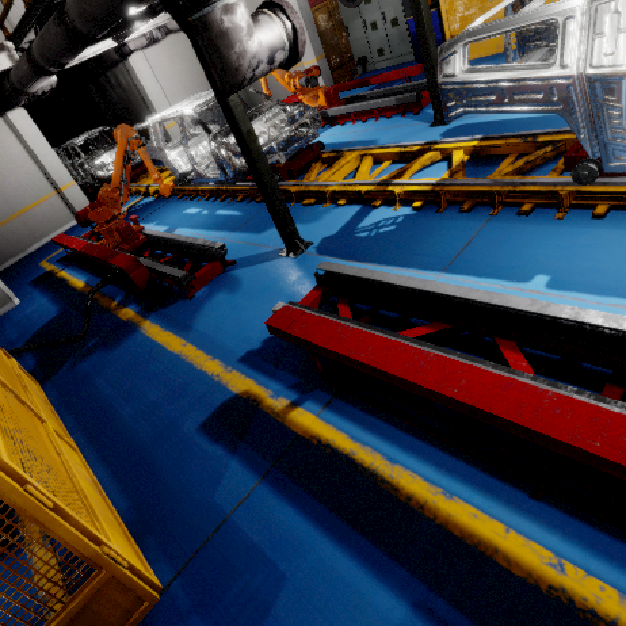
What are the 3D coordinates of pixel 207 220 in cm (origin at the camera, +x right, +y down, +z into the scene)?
(-207, -182, 823)

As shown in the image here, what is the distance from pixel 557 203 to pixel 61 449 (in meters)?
5.25

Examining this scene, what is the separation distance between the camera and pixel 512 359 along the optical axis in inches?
123

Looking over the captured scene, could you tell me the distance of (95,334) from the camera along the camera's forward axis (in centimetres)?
618

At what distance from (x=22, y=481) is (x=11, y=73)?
27.3 feet

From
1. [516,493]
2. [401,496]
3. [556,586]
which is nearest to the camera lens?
[556,586]

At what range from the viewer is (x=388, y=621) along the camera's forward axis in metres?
2.37

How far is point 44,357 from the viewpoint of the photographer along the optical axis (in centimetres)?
622

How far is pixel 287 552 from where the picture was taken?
2.81 metres

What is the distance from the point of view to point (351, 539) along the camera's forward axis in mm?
2742

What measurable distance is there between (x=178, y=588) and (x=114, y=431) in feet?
6.35

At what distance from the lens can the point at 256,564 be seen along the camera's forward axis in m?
2.82

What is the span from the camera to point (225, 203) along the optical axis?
28.2ft

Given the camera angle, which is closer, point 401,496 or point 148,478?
point 401,496

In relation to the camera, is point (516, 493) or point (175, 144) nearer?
point (516, 493)

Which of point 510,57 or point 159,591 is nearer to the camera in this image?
point 159,591

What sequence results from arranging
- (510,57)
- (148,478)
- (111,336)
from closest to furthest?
1. (148,478)
2. (510,57)
3. (111,336)

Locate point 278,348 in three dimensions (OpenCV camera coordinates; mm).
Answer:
(-369, 356, 4410)

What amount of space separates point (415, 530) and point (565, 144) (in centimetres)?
472

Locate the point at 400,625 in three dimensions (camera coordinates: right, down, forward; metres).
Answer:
(0.43, 1.59, 2.34)

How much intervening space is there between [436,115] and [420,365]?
6212 millimetres

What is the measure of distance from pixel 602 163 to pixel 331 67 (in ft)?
36.9

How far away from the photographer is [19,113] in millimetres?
10666
